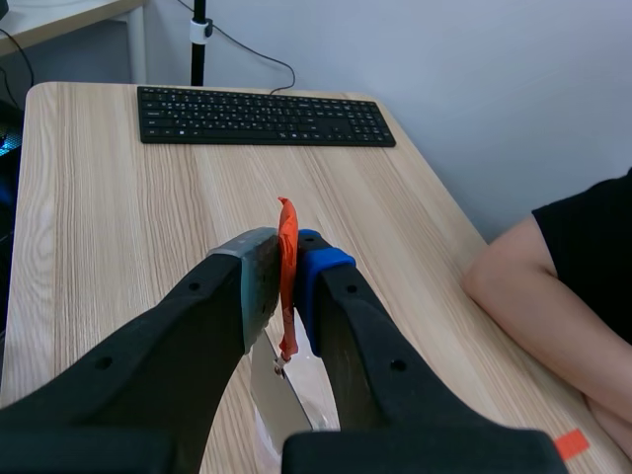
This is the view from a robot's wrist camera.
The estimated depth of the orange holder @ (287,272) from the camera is 116 mm.
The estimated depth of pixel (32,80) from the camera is 869 mm.
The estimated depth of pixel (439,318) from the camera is 482 mm.
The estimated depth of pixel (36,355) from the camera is 337 mm.
